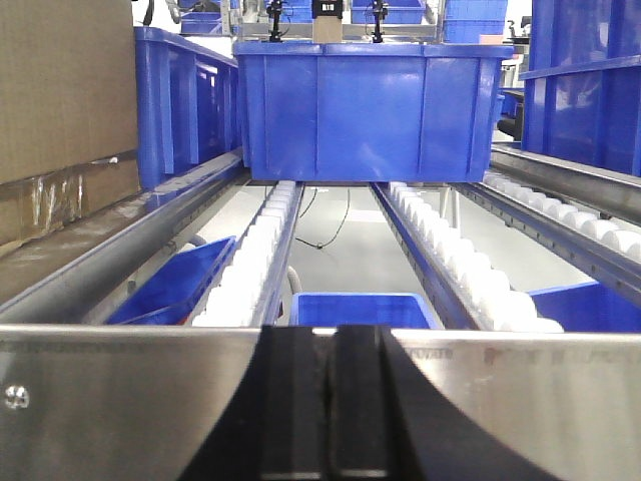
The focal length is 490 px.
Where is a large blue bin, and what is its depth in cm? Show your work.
Pixel: (371, 111)
Opposite edges: (240, 110), (499, 114)
Size in pixels = √((499 - 240)² + (114 - 110)²) = 259 px
True size ≈ 34.8 cm
Distance from the camera = focal length × true size / size in pixels = 490 × 34.8 / 259 = 65.8 cm
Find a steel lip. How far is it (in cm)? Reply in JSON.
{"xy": [121, 402], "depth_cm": 18.1}
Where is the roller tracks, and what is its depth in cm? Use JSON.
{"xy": [255, 261], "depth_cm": 35.7}
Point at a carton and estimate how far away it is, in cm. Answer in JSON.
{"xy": [65, 111], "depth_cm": 38.7}
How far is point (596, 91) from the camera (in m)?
0.708
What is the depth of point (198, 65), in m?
0.663
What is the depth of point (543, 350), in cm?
18.1
